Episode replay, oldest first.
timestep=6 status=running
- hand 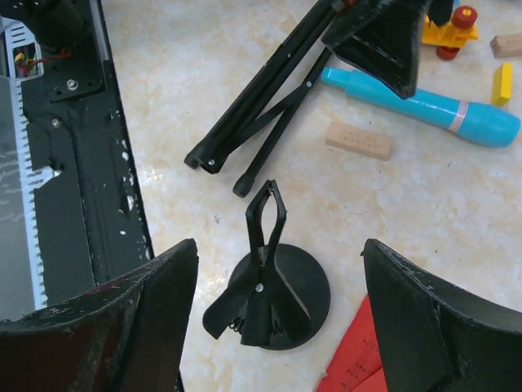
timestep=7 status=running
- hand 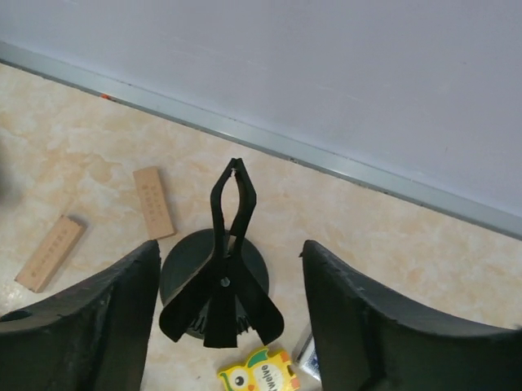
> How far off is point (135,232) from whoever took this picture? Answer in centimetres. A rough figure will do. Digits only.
36
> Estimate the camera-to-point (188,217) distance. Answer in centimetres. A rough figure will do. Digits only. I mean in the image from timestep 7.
37
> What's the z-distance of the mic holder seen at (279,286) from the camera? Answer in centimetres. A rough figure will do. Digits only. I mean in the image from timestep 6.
17
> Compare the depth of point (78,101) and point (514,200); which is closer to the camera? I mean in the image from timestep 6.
point (514,200)
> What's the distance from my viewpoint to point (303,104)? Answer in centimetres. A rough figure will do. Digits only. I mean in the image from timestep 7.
36
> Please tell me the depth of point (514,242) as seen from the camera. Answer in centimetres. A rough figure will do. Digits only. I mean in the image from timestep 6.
37
